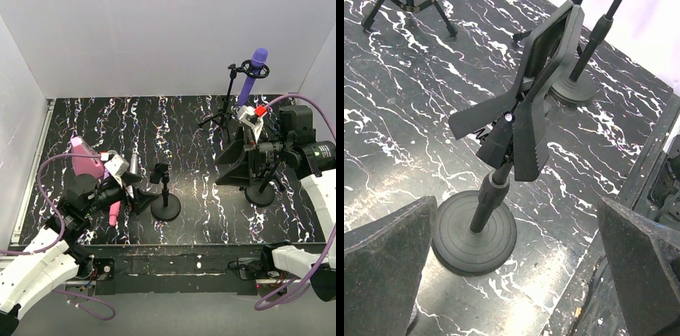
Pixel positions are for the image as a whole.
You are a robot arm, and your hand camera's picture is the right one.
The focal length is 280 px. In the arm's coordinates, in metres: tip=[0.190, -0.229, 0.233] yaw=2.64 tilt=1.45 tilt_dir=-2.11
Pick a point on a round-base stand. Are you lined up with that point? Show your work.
Round-base stand: pixel (476, 239)
Going straight down, the gripper lands at: (516, 203)
Error right in the picture ≈ 0.006 m (measured in the arm's xy plane; from this camera angle, the point appears left of the landing spot)
Error up in the picture ≈ 0.043 m (measured in the arm's xy plane; from this camera angle, the point appears below the landing spot)
Picture right, in the arm's axes = (cos(yaw), sin(yaw)) = (cos(2.64), sin(2.64)) = (-0.877, 0.481)
Picture up, in the arm's axes = (-sin(yaw), cos(yaw)) = (-0.481, -0.877)
Move = error right × picture right + error up × picture up = 0.006 × (-0.877, 0.481) + 0.043 × (-0.481, -0.877) = (-0.026, -0.035) m
New position = tip + move = (0.190, -0.229) + (-0.026, -0.035) = (0.164, -0.264) m
Distance to move = √((-0.026)² + (-0.035)²) = 0.044 m
Lined up (within 0.02 m)? 0.044 ≥ 0.02, so no
